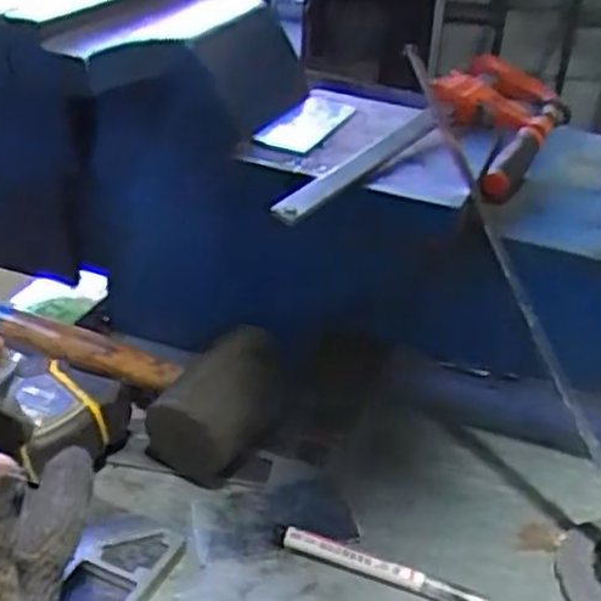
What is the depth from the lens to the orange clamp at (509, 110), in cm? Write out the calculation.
Edge pixels: (453, 69), (513, 194)
True size parallel to the image plane ≈ 10.0 cm
Size in the image = √((513 - 453)² + (194 - 69)²) = 139 px
Focal length ≈ 820 px
Depth = focal length × true size / size in the image = 820 × 10.0 / 139 = 59.0 cm
